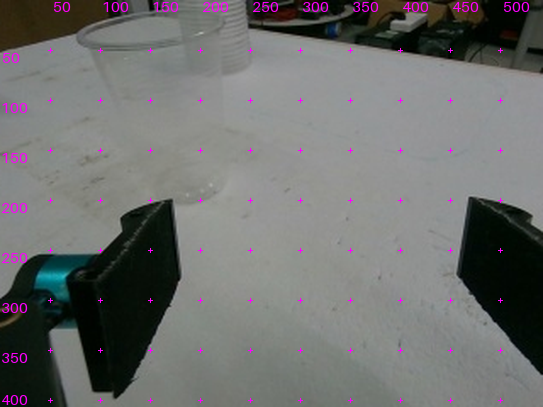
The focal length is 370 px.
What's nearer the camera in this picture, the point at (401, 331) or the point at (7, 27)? The point at (401, 331).
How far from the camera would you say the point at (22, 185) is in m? 0.247 m.
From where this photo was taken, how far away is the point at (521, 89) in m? 0.321 m.
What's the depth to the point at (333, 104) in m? 0.317 m.
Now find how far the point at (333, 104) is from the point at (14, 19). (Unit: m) 1.717 m.
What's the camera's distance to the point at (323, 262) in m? 0.179 m.
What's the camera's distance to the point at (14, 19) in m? 1.484 m.
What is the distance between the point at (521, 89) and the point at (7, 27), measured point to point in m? 1.814 m.
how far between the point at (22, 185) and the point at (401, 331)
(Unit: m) 0.247 m.
